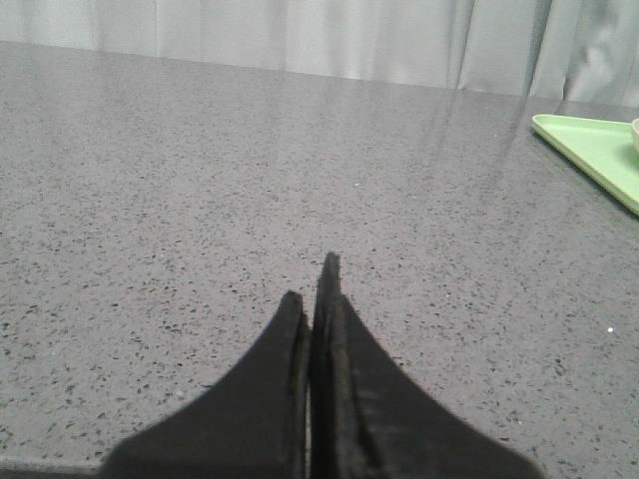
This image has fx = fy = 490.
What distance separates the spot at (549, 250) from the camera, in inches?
12.5 in.

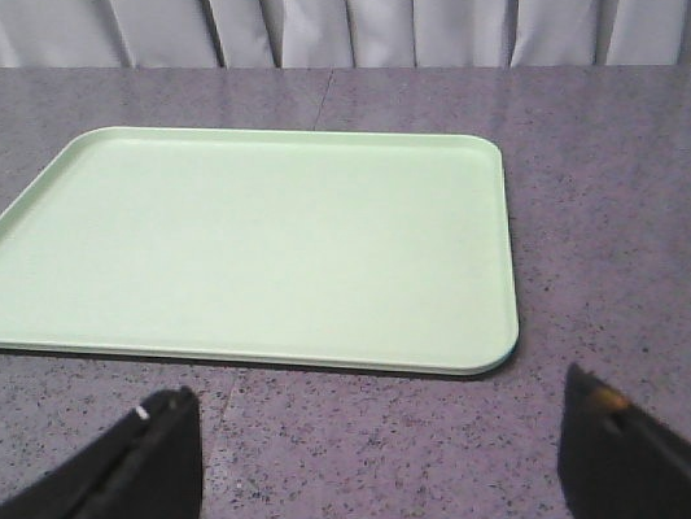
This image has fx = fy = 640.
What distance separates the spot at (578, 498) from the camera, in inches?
4.2 in.

